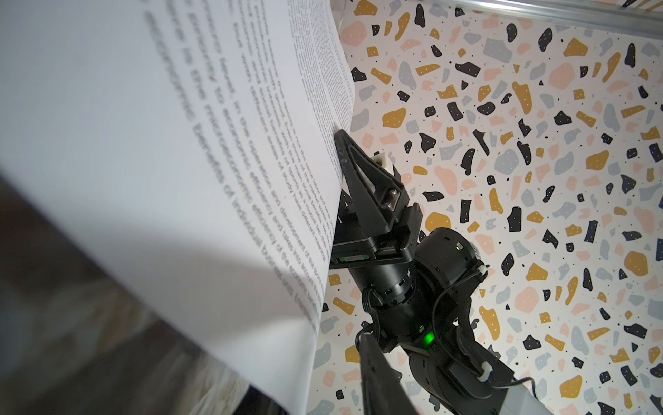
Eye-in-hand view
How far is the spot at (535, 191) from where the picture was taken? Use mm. 553 millimeters
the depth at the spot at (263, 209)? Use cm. 7.8 centimeters
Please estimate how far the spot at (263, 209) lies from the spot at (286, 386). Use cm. 5.5 centimeters
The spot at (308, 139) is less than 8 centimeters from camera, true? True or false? false
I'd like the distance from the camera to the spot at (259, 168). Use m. 0.079 meters
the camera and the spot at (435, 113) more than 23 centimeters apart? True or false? true
